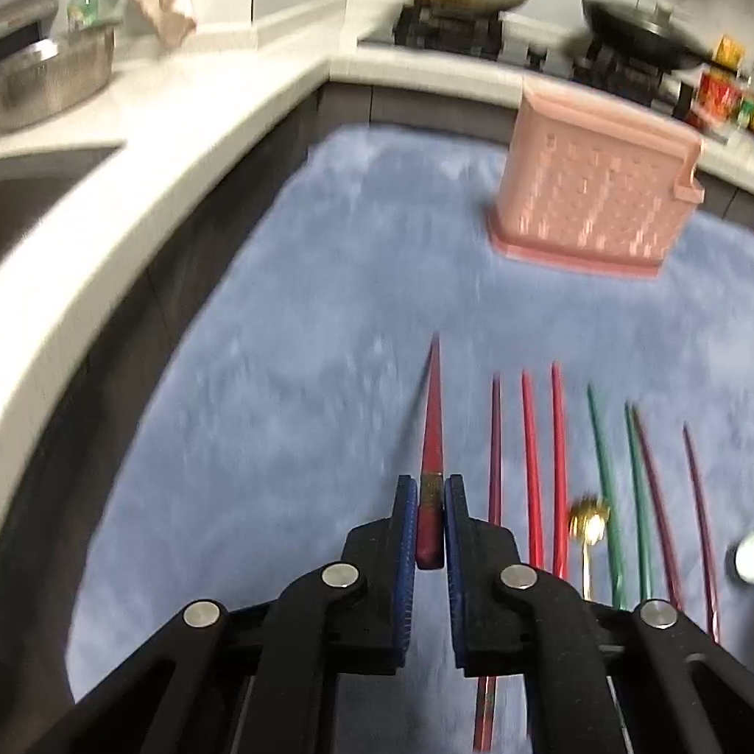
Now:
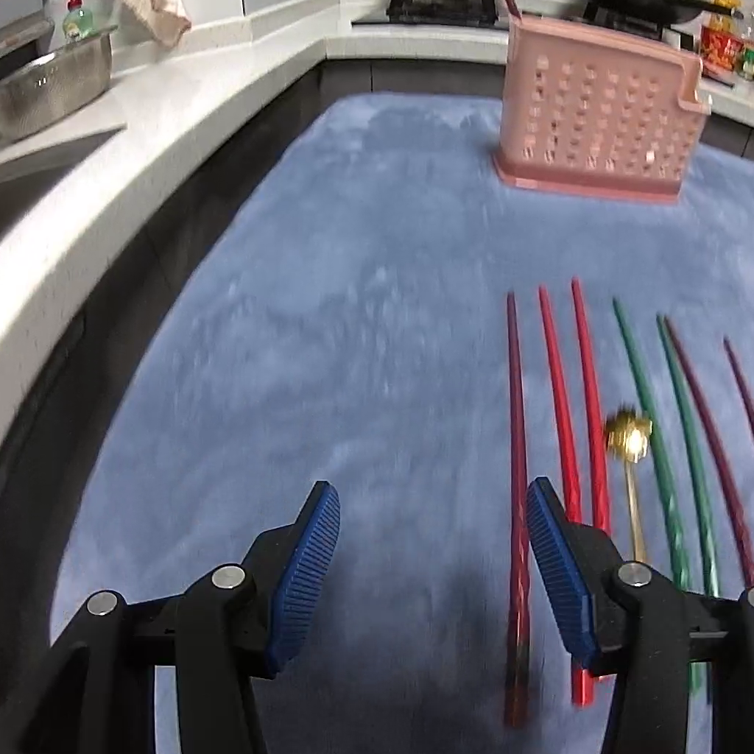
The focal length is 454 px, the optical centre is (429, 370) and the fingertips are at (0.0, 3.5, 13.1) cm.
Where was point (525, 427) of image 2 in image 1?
[501, 507]
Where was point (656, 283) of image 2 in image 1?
[629, 368]
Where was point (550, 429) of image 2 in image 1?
[522, 510]
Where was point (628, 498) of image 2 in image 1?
[583, 574]
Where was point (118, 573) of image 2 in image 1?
[139, 621]
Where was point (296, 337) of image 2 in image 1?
[298, 406]
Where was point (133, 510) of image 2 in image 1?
[149, 563]
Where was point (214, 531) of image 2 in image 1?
[229, 587]
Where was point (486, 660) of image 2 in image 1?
[460, 699]
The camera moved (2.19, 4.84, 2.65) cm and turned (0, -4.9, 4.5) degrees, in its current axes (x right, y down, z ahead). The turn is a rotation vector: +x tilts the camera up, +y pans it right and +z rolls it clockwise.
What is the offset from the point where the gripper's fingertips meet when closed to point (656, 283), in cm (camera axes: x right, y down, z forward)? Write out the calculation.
Same point in image 1: (629, 368)
Lens distortion: too large to triangulate
Estimated depth ≈ 30.2 cm
Right of the camera ≈ 16.8 cm
Down from the camera ≈ -6.4 cm
From the fingertips = (right, down, depth) − fingertips = (16.8, -6.4, 30.2) − (0.0, 3.5, 13.1) = (16.8, -9.9, 17.1) cm
Between the fingers? no
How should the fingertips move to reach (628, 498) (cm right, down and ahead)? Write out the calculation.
Same point in image 1: (583, 574)
Lens distortion: too large to triangulate
Estimated depth ≈ 20.5 cm
Right of the camera ≈ 9.9 cm
Down from the camera ≈ 6.4 cm
From the fingertips = (right, down, depth) − fingertips = (9.9, 6.4, 20.5) − (0.0, 3.5, 13.1) = (9.9, 2.9, 7.4) cm
Between the fingers? no
